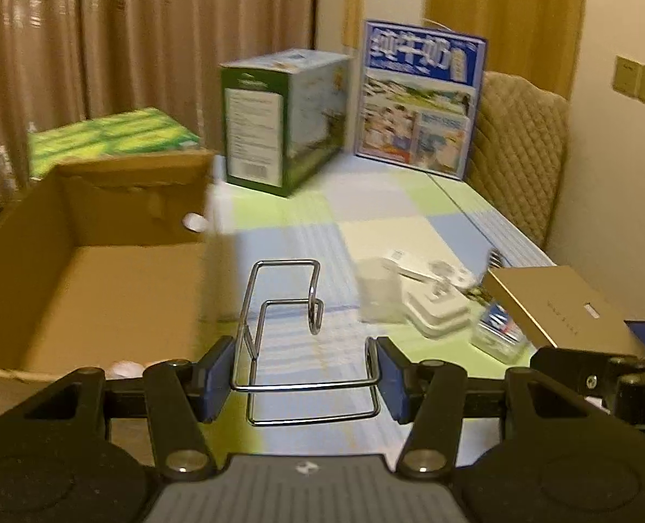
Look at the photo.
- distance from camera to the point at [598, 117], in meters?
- about 0.825 m
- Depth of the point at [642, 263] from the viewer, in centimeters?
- about 76.5 cm
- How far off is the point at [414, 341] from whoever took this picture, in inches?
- about 15.9 in
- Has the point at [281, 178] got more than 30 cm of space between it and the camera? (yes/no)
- yes
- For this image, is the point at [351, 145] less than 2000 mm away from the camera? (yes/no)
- yes
